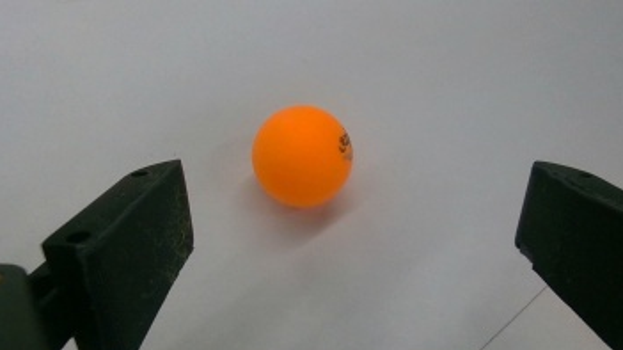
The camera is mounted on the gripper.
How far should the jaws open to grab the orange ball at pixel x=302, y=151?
0.036 metres.
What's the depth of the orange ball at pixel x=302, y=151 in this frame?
0.138 metres.
